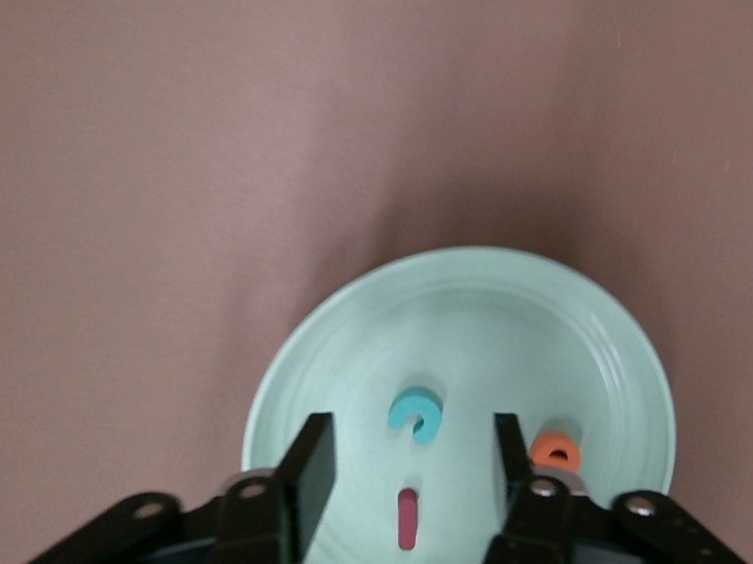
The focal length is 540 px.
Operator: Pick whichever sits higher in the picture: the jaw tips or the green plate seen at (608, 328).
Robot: In the picture, the green plate seen at (608, 328) appears higher than the jaw tips.
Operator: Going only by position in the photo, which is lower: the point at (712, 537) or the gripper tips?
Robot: The point at (712, 537) is lower in the photo.
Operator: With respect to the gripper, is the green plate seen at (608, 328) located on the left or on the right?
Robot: Right, judging by the image.
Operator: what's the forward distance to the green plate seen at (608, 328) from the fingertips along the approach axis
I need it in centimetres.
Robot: About 8.6 cm, forward only.
